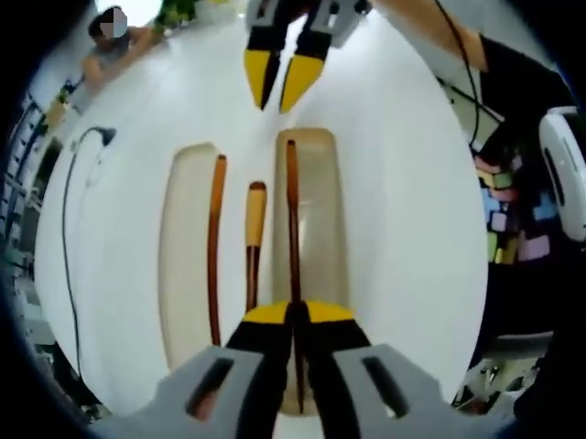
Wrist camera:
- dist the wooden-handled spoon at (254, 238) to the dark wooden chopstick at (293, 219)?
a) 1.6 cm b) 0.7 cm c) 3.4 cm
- c
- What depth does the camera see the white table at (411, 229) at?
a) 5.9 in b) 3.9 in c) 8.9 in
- a
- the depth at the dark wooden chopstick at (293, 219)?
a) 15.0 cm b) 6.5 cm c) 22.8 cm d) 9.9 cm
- a
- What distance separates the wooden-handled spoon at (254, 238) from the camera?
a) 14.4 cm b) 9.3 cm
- a
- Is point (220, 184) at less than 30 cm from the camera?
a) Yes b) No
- a
